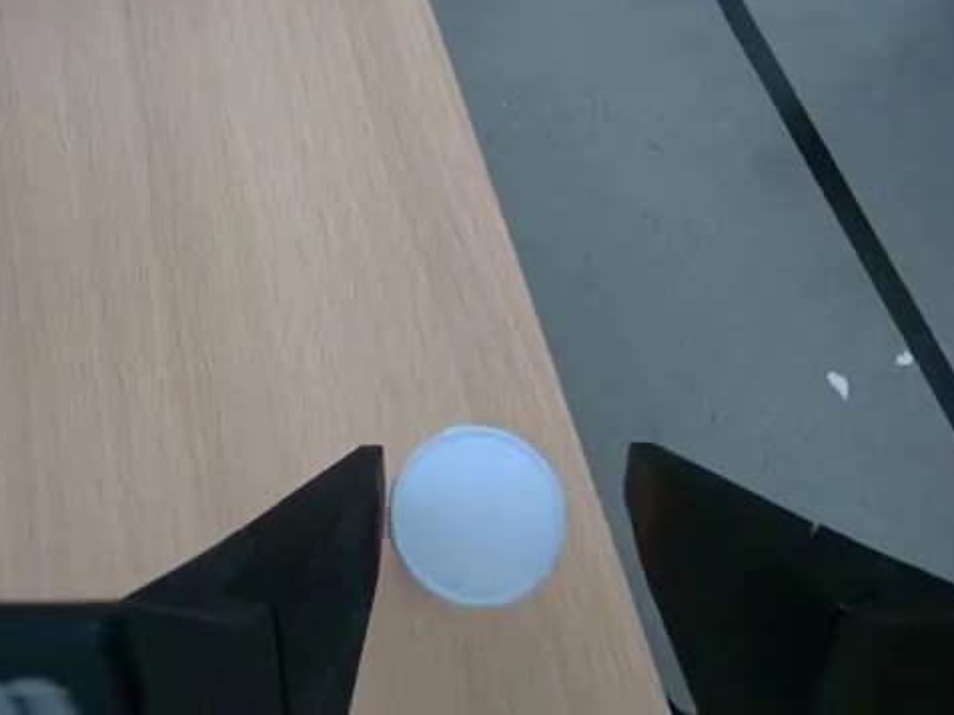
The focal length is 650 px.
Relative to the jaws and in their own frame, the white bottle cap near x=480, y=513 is 0.4 cm to the left, 0.3 cm down and 0.8 cm back.
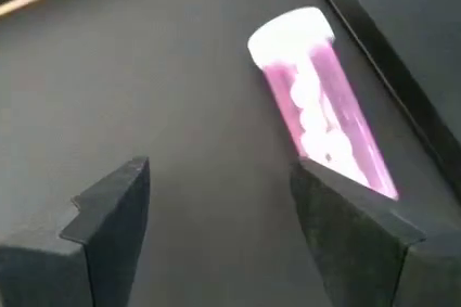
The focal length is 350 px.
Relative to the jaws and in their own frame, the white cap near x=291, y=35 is 2.5 cm to the right, 4.1 cm up and 2.4 cm forward.
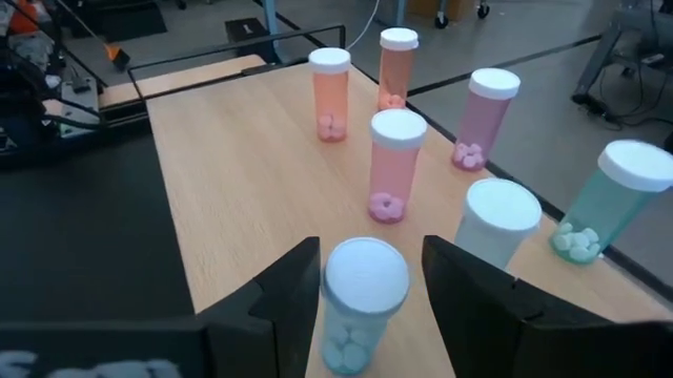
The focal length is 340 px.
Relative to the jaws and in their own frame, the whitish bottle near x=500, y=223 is 4.5 cm to the right, 0.5 cm up and 0.9 cm forward.
